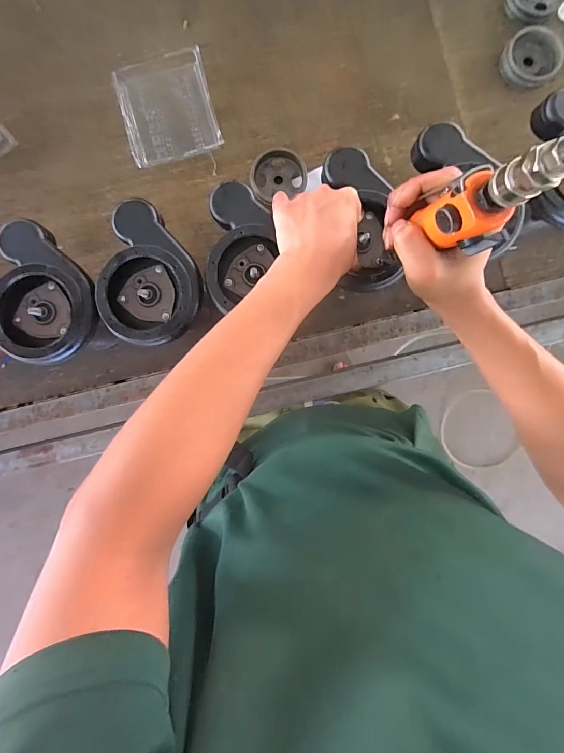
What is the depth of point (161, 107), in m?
0.60
